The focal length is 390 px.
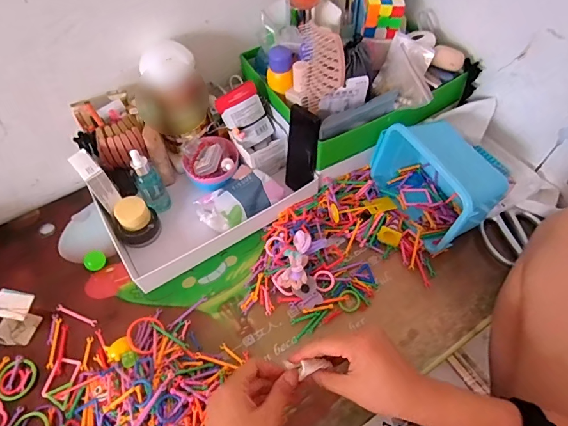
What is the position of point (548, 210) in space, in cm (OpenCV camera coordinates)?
(38.2, -0.3, 56.6)

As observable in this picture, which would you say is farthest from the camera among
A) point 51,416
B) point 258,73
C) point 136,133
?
point 258,73

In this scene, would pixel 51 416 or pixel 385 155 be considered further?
pixel 385 155

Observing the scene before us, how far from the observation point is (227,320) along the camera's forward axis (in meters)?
0.529

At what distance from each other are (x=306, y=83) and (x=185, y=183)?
0.824 ft

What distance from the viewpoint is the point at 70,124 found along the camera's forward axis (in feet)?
1.853

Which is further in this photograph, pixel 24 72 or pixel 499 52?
pixel 499 52

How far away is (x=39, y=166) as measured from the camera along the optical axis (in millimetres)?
593

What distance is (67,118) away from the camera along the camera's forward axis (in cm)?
56.0

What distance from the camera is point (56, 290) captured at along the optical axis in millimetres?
551

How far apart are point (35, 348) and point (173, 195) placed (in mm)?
277

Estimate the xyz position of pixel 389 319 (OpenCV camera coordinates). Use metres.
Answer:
(0.140, 0.141, 0.521)

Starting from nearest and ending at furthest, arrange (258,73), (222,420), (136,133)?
(222,420), (136,133), (258,73)

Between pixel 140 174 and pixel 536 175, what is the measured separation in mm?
591

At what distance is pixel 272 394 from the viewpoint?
1.221 ft

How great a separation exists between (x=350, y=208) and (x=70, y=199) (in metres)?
0.446

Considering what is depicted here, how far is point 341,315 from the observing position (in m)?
0.534

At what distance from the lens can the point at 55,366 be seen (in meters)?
0.494

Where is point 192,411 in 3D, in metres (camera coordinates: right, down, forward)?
(-0.104, 0.227, 0.448)

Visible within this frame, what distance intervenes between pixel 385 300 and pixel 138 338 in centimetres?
32.8

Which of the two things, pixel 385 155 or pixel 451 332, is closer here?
pixel 451 332

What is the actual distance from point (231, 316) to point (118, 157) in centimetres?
27.1

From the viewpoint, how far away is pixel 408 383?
0.360 m
